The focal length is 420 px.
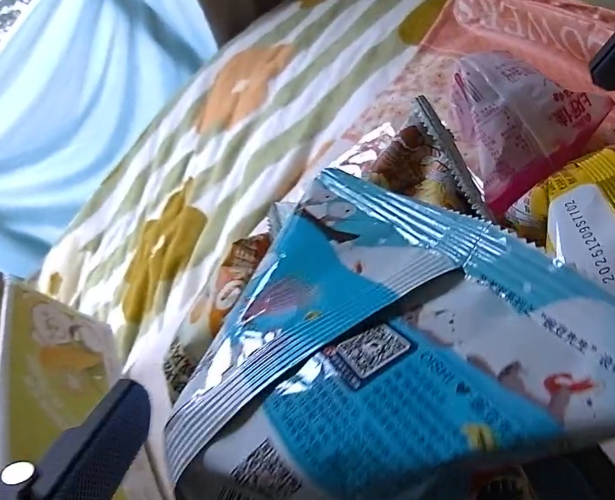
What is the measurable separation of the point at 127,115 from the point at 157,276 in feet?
2.841

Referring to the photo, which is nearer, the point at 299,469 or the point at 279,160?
the point at 299,469

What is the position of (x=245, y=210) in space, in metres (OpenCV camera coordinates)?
(-0.097, -0.062, 0.649)

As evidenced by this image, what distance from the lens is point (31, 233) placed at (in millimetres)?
1364

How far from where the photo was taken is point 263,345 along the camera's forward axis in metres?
0.091

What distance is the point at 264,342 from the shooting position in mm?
92

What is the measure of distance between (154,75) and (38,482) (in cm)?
147.4

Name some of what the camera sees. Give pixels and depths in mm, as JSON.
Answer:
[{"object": "blue snack packet", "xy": [398, 367], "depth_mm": 73}]

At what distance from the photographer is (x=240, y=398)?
0.083 metres

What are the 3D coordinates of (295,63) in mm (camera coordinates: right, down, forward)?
(-27, -393, 831)

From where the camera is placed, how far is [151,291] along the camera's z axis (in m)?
0.728

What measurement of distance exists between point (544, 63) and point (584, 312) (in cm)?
25.3

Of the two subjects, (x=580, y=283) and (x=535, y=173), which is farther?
(x=535, y=173)

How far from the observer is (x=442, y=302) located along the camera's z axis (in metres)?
0.080

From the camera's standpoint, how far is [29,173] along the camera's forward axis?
125.2 cm

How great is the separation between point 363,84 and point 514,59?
493mm

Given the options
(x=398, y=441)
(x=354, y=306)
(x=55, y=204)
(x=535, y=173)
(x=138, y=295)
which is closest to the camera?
(x=398, y=441)

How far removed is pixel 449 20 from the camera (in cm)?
31.9
